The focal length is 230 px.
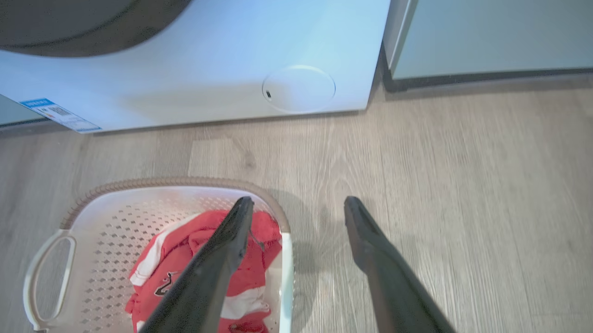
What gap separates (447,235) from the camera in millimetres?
340

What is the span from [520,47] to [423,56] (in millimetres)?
125

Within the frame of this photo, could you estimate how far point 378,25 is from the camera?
0.795ft

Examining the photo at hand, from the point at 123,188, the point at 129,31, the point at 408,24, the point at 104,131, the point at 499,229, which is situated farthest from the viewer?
the point at 104,131

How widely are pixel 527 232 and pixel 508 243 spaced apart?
3.4 centimetres

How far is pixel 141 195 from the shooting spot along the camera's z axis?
0.952 ft

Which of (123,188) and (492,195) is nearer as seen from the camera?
(123,188)

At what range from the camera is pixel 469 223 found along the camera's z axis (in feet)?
1.121

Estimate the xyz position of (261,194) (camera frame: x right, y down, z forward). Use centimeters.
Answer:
(-3.8, 3.4, 25.4)

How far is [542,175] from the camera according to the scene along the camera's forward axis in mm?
348

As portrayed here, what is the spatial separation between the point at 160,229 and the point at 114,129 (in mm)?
261

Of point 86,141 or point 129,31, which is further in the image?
point 86,141

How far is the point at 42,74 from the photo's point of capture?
29.7cm

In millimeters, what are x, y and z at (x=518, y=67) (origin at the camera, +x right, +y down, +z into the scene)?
(327, -143, 319)

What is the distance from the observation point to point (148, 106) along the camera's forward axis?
0.380m

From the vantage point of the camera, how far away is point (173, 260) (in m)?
0.312

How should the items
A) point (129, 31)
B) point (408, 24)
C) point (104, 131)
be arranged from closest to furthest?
point (129, 31)
point (408, 24)
point (104, 131)

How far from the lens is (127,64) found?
0.285 meters

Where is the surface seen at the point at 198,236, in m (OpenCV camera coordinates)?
(-0.137, 0.101, 0.322)

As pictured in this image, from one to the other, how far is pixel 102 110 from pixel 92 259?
254mm

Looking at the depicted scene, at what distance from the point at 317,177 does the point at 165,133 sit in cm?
33.0

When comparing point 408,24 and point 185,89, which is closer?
point 408,24

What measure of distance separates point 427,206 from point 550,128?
10.45 inches
